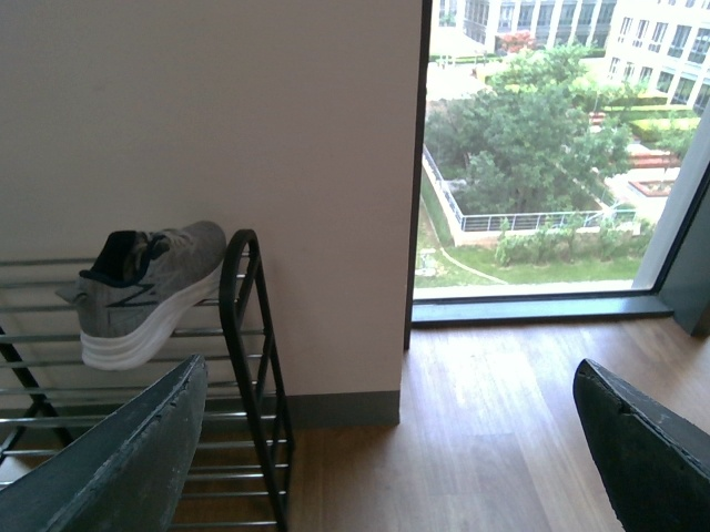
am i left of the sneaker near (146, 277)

no

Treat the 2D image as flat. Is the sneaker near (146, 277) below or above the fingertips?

Above.

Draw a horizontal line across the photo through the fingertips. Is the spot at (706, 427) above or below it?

Below.

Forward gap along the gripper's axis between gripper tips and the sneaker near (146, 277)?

0.299 m.

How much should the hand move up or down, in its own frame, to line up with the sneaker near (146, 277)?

0.155 m down.

